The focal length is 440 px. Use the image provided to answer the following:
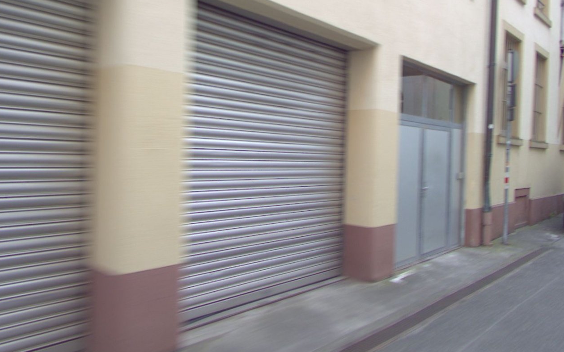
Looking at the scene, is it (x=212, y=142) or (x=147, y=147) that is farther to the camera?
(x=212, y=142)

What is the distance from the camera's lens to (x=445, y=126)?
7.53 m

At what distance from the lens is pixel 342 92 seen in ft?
18.9

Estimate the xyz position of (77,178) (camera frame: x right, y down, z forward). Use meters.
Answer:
(-1.52, 0.02, 3.19)

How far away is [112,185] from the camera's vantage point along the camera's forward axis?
3.12m

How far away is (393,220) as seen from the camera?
5899 millimetres

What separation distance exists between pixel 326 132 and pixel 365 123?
1.69 ft

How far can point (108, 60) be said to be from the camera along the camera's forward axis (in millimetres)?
3062

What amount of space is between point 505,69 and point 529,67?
4.71ft

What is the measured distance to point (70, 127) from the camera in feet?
10.2

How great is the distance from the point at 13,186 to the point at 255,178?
2.27 metres

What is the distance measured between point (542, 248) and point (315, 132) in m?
5.48

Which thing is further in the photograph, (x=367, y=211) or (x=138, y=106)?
(x=367, y=211)

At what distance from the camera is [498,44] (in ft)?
26.9

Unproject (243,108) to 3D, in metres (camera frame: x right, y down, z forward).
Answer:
(-0.39, -0.65, 4.40)

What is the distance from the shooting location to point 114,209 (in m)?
3.03

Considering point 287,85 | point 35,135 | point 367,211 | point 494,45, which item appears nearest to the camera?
point 35,135

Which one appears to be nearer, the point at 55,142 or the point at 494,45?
the point at 55,142

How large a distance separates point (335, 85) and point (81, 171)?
11.3ft

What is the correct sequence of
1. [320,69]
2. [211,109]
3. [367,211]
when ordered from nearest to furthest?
[211,109], [320,69], [367,211]

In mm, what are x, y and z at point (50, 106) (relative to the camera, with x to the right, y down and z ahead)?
(-1628, -474, 2991)

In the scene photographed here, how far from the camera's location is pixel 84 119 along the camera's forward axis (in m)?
3.19

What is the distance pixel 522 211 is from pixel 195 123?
9098mm
